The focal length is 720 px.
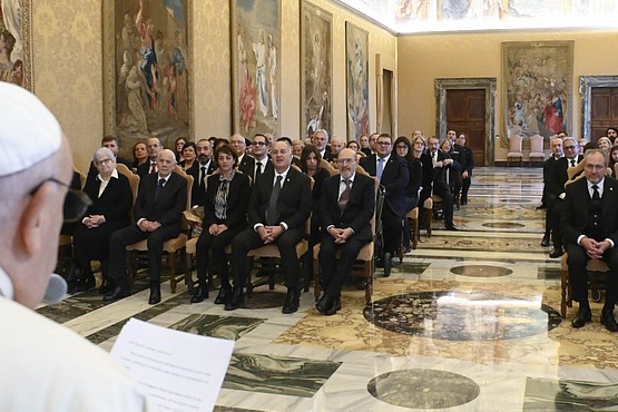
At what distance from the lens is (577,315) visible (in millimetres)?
6330

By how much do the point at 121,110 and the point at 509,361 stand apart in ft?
20.8

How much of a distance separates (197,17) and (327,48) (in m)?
6.70

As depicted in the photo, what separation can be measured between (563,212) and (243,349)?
3226mm

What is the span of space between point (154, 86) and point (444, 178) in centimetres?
522

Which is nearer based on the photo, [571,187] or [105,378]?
[105,378]

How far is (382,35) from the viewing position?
23.2 m

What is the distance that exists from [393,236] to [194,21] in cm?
500

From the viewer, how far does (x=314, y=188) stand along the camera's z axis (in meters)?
8.17

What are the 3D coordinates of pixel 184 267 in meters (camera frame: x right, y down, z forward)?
(-1.49, 0.75, 8.89)

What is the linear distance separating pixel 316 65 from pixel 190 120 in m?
6.43

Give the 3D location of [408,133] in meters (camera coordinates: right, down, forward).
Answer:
(3.67, -2.68, 26.21)

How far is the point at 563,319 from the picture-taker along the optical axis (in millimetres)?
6436

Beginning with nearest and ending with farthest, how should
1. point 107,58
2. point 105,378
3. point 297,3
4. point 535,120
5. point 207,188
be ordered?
point 105,378, point 207,188, point 107,58, point 297,3, point 535,120

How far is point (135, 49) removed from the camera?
32.4 ft

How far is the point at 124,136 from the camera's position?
966 centimetres

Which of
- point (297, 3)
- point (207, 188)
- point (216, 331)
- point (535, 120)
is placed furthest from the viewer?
point (535, 120)

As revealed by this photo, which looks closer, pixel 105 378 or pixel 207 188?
pixel 105 378

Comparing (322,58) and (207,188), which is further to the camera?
(322,58)

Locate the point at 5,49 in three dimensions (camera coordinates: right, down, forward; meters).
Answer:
(-3.11, -1.62, 7.70)

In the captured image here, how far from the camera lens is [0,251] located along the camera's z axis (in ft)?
3.90

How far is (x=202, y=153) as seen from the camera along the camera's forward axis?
9.62 m

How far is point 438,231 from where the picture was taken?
470 inches
